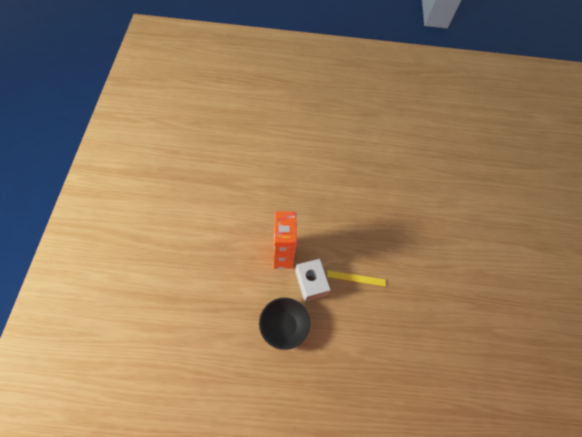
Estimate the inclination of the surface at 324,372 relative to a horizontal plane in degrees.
0
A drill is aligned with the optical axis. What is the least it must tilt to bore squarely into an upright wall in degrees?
64
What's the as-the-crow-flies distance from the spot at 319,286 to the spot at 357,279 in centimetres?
8.9
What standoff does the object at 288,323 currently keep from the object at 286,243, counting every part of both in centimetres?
6.2
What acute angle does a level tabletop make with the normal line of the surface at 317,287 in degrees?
90
